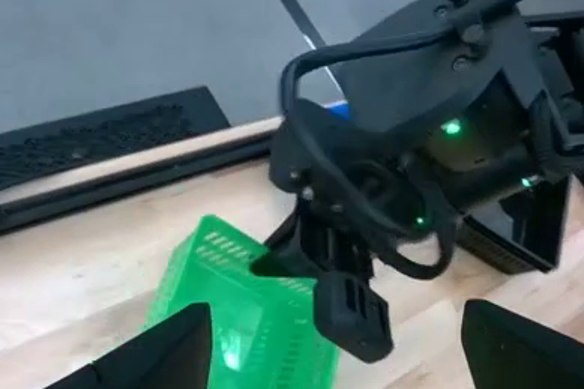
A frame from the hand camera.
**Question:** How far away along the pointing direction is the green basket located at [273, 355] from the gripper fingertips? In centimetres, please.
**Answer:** 25.1 cm

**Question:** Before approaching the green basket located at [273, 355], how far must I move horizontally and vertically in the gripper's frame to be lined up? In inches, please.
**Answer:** 1.1 in to the left, 6.8 in down

